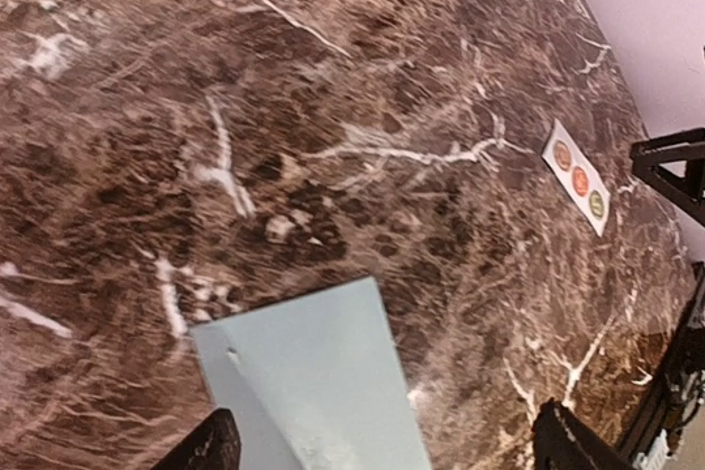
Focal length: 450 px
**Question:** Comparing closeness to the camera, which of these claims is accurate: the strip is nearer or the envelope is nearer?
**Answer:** the envelope is nearer

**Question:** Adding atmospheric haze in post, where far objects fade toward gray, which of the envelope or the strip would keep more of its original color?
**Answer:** the envelope

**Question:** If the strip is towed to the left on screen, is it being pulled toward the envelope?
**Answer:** yes

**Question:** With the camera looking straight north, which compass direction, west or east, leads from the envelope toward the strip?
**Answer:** east

